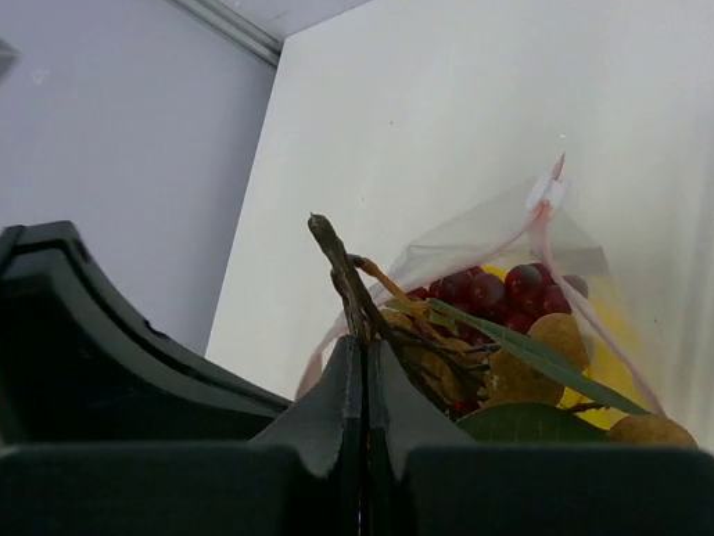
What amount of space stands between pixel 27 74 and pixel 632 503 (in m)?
0.754

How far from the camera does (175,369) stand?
159 mm

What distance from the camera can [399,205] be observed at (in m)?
0.565

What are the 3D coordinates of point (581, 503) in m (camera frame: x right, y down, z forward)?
(0.013, 0.014, 0.032)

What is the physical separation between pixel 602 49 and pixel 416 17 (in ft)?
0.815

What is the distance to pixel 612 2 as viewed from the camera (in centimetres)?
45.5

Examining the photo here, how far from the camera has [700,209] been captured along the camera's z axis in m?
0.364

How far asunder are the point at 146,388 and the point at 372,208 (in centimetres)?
47.4

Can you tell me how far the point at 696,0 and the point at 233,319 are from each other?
0.594 metres

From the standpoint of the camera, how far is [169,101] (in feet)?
2.457

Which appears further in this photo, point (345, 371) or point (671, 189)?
point (671, 189)

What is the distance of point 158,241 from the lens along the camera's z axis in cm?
74.6

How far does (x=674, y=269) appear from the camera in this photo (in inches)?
14.36

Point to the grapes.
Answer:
(512, 290)

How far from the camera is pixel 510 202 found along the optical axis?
47.1 cm

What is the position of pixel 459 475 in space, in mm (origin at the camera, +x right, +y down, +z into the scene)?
(6, 13, 33)

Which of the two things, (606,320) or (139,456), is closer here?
(139,456)

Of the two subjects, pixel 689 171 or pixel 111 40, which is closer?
pixel 689 171
